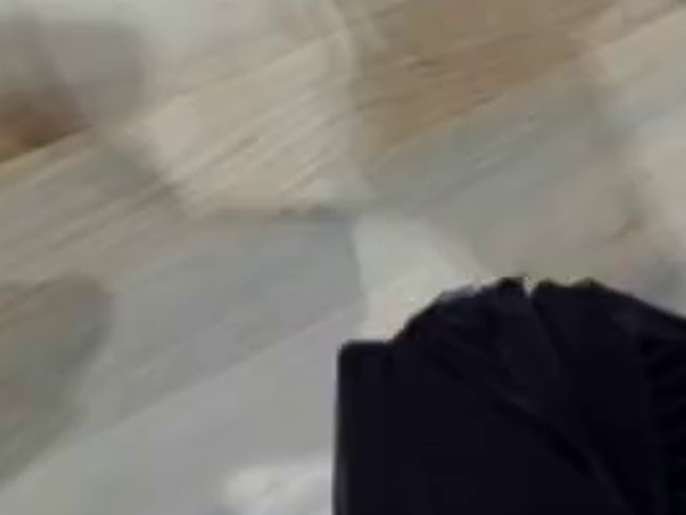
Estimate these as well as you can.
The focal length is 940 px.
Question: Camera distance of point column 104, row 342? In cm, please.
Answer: ~30.3 cm

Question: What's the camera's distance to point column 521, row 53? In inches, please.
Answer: ~14.3 in

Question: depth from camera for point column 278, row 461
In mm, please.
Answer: ~336 mm

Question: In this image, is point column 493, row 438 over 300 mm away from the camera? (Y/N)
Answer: N

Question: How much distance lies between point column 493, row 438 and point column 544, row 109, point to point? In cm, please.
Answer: ~24.6 cm

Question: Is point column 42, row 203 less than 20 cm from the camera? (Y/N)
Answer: N

